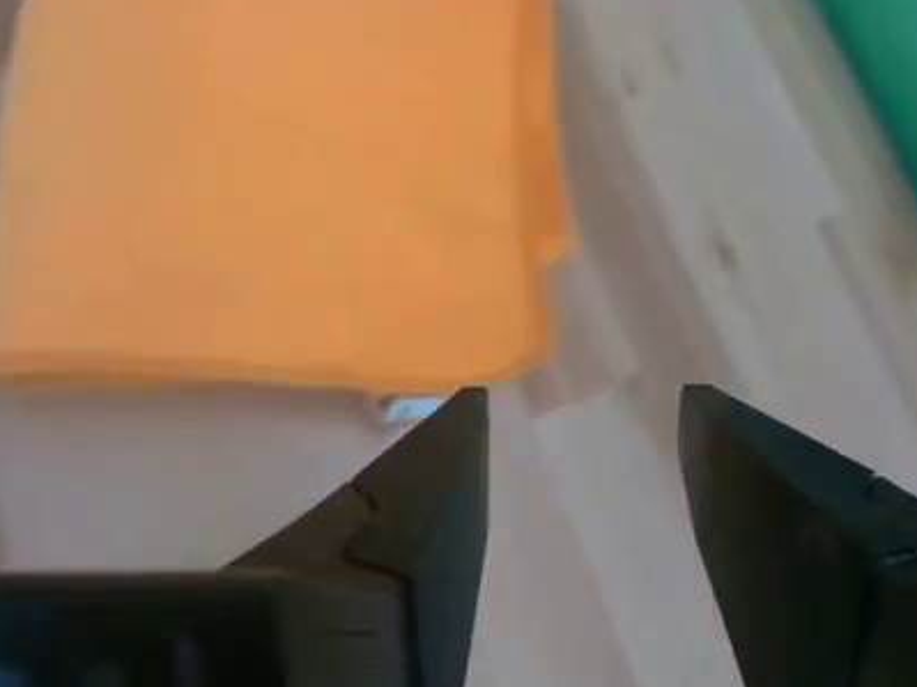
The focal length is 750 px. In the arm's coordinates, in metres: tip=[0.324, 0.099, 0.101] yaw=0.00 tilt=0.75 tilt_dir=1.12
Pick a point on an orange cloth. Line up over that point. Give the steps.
Orange cloth: pixel (276, 198)
Where the gripper would land: (395, 460)
Gap right in the picture ≈ -0.040 m
Gap up in the picture ≈ 0.074 m
Picture right, in the arm's axes = (cos(yaw), sin(yaw)) = (cos(0.00), sin(0.00)) = (1.000, 0.000)
Picture up, in the arm's axes = (-sin(yaw), cos(yaw)) = (0.000, 1.000)
Move = gap right × picture right + gap up × picture up = -0.040 × (1.000, 0.000) + 0.074 × (0.000, 1.000) = (-0.040, 0.074) m
Target = tip + move = (0.324, 0.099) + (-0.040, 0.074) = (0.284, 0.173) m
Distance to move = √((-0.040)² + 0.074²) = 0.084 m
Already lined up (within 0.02 m)? 0.084 ≥ 0.02, so no
